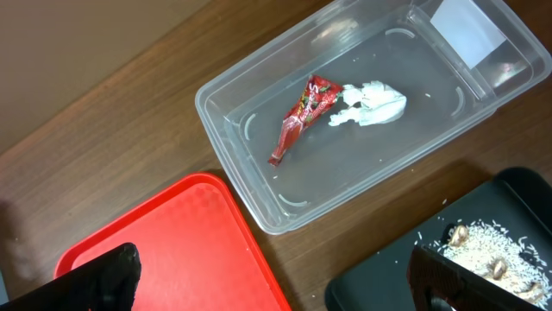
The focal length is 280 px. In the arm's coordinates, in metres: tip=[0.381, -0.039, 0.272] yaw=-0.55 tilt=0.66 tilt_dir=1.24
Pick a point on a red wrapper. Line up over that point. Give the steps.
Red wrapper: pixel (316, 100)
Where the gripper would land: (309, 226)
Offset right in the picture ≈ 0.013 m
Offset up in the picture ≈ 0.163 m
Picture right, in the arm's axes = (cos(yaw), sin(yaw)) = (cos(-0.55), sin(-0.55)) = (0.853, -0.523)
Picture up, in the arm's axes = (-sin(yaw), cos(yaw)) = (0.523, 0.853)
Move = offset right × picture right + offset up × picture up = 0.013 × (0.853, -0.523) + 0.163 × (0.523, 0.853) = (0.096, 0.132) m
Target = tip + move = (0.381, -0.039) + (0.096, 0.132) = (0.477, 0.093) m
Length of the move = √(0.096² + 0.132²) = 0.163 m
Lined up already (within 0.02 m)? 0.163 ≥ 0.02, so no
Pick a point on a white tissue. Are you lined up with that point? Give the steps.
White tissue: pixel (382, 100)
Where the gripper would land: (309, 226)
Offset right in the picture ≈ 0.094 m
Offset up in the picture ≈ 0.154 m
Picture right, in the arm's axes = (cos(yaw), sin(yaw)) = (cos(-0.55), sin(-0.55)) = (0.853, -0.523)
Picture up, in the arm's axes = (-sin(yaw), cos(yaw)) = (0.523, 0.853)
Move = offset right × picture right + offset up × picture up = 0.094 × (0.853, -0.523) + 0.154 × (0.523, 0.853) = (0.161, 0.082) m
Target = tip + move = (0.381, -0.039) + (0.161, 0.082) = (0.542, 0.043) m
Length of the move = √(0.161² + 0.082²) = 0.181 m
Lined up (within 0.02 m)? 0.181 ≥ 0.02, so no
